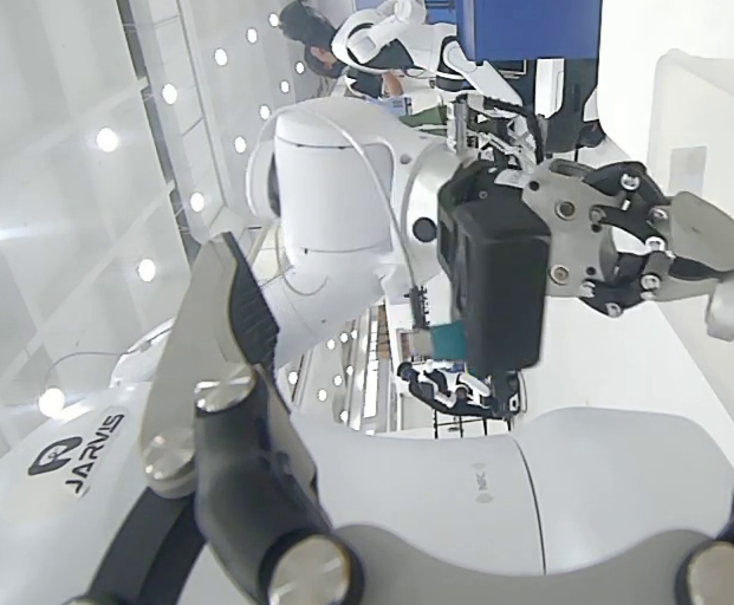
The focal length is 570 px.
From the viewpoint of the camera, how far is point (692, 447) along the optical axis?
0.497 m

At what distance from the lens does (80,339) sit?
5.297m

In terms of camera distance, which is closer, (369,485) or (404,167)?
(404,167)

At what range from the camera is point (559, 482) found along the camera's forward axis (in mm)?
476

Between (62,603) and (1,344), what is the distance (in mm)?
4818

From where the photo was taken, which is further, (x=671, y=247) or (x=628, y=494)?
(x=628, y=494)

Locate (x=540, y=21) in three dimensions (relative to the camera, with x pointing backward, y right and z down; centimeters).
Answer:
(-130.2, 44.1, -71.6)

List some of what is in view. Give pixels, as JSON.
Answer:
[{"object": "ring", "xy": [727, 313]}]

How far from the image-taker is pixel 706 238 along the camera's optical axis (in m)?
0.252

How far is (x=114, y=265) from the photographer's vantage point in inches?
221.93

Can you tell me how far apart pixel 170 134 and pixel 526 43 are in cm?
563.5

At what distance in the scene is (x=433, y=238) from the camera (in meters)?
0.314

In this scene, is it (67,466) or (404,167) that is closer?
(404,167)

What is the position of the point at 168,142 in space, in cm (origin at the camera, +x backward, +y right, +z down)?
(-629.0, -202.4, -169.4)

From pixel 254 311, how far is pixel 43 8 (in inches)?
225.40

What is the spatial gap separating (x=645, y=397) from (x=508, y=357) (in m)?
2.348

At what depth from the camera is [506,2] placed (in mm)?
1287

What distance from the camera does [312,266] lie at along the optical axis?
373 mm
